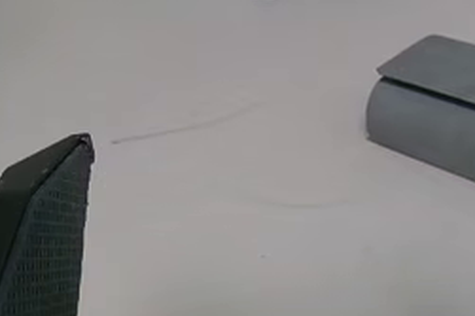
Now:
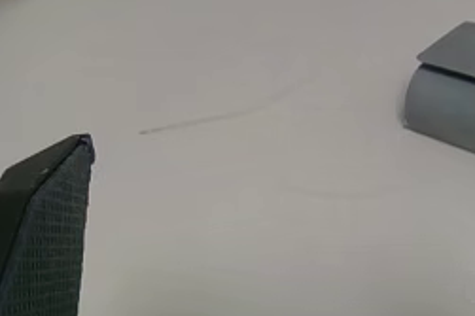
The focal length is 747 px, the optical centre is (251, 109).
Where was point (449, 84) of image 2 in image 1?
[408, 96]
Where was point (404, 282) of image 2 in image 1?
[345, 293]
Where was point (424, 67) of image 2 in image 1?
[384, 79]
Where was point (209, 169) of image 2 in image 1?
[170, 179]
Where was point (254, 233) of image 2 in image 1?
[206, 242]
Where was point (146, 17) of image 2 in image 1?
[131, 30]
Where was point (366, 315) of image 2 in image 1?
out of view
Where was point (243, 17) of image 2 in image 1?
[224, 30]
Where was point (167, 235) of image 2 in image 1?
[122, 243]
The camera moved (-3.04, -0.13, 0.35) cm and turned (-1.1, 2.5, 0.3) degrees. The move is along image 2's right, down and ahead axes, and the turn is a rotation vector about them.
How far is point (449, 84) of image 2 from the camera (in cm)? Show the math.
Match in image 1: (408, 96)
Lens distortion: small
Corrected for the turn = (408, 96) rotated by (1.1, -2.5, -0.3) degrees = (374, 81)
Parallax in x = 374 - 449 = -75 px
Pixels from centre = 374 - 251 = 123 px
Depth = (focal length * move right - pixels from centre * move ahead) / parallax = (747 * (-3.04) - 123 * 0.35) / (-75) = (-2270.88 - 43.05) / (-75) = -2313.93 / (-75) = 30.9 cm
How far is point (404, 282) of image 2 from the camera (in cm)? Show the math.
Match in image 1: (345, 293)
Lens distortion: small
Corrected for the turn = (345, 293) rotated by (1.1, -2.5, -0.3) degrees = (313, 277)
Parallax in x = 313 - 404 = -91 px
Pixels from centre = 313 - 251 = 62 px
Depth = (focal length * move right - pixels from centre * move ahead) / parallax = (747 * (-3.04) - 62 * 0.35) / (-91) = (-2270.88 - 21.7) / (-91) = -2292.58 / (-91) = 25.2 cm
